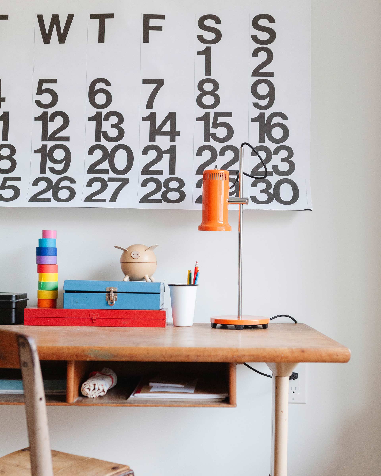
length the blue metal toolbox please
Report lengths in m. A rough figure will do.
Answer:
0.3
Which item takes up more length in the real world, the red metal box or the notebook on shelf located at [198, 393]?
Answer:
red metal box
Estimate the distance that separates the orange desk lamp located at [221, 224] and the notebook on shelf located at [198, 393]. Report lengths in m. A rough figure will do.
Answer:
0.5
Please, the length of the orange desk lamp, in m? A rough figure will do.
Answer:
0.5
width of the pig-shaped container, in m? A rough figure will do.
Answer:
0.1
